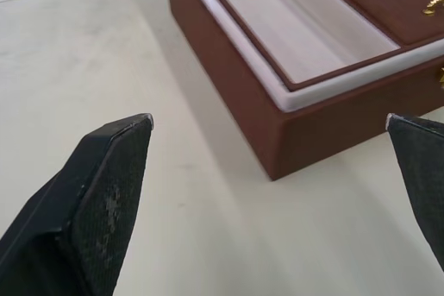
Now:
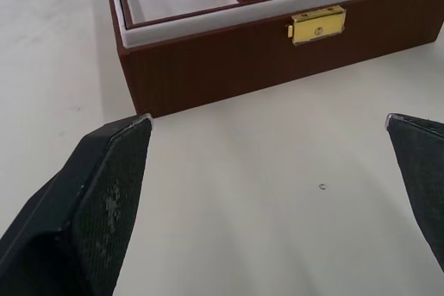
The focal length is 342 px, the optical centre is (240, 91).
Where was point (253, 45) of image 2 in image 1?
[404, 92]
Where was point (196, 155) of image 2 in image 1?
[356, 229]
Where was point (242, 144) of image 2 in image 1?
[400, 210]
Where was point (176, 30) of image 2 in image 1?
[341, 87]
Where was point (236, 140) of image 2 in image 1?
[391, 204]
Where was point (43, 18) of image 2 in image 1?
[89, 33]
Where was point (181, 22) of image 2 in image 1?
[348, 78]
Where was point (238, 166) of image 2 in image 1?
[409, 241]
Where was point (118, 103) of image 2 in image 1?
[232, 156]
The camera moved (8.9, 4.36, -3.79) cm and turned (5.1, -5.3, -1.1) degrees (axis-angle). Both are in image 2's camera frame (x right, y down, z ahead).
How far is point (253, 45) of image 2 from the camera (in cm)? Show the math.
Same point in image 1: (404, 92)
Lens distortion: small
With the camera's turn undone = (404, 92) rotated by (-5.1, 5.3, 1.1) degrees = (445, 127)
Parallax in x = 445 - 253 = 192 px
Pixels from centre = 445 - 240 = 205 px
Depth = (focal length × move right - pixels from centre × move ahead) / parallax = (342 × 8.9 - 205 × (-3.79)) / 192 = (3043.8 - (-776.95)) / 192 = 3820.75 / 192 = 19.9 cm
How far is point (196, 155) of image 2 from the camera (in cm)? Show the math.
Same point in image 1: (356, 229)
Lens distortion: small
With the camera's turn undone = (356, 229) rotated by (-5.1, 5.3, 1.1) degrees = (395, 275)
Parallax in x = 395 - 196 = 199 px
Pixels from centre = 395 - 240 = 155 px
Depth = (focal length × move right - pixels from centre × move ahead) / parallax = (342 × 8.9 - 155 × (-3.79)) / 199 = (3043.8 - (-587.45)) / 199 = 3631.25 / 199 = 18.2 cm
